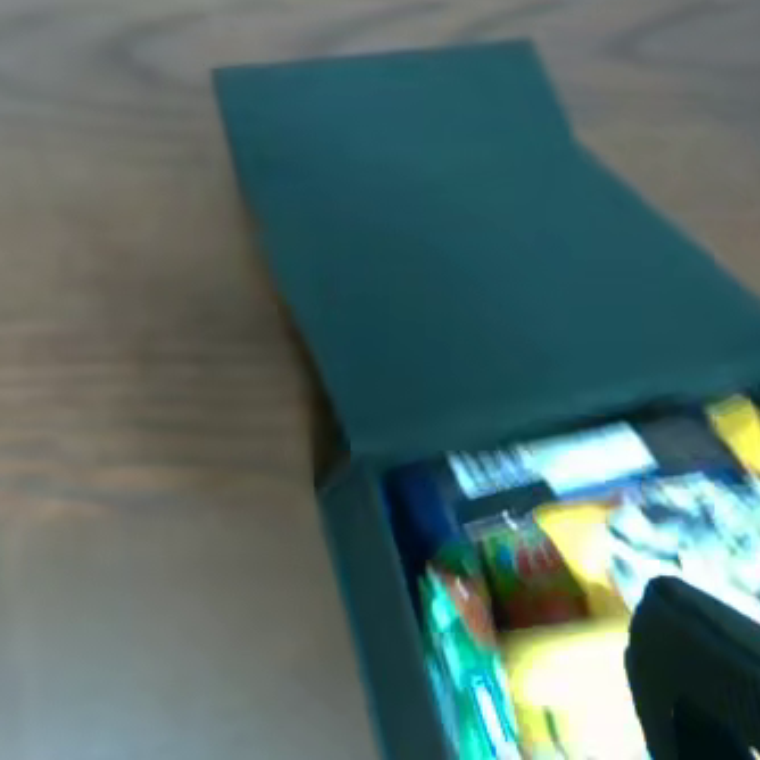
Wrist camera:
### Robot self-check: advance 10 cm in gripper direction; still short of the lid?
yes

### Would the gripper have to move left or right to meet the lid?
right

